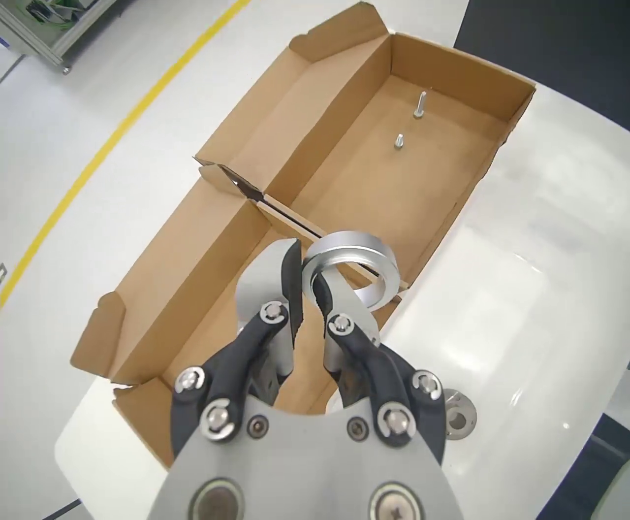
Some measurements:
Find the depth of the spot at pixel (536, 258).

28.8 centimeters

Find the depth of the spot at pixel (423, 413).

6.5 centimeters

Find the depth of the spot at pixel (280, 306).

8.4 centimeters

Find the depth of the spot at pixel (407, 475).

5.0 centimeters

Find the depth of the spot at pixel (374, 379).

6.8 centimeters

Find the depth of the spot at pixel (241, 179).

30.6 centimeters

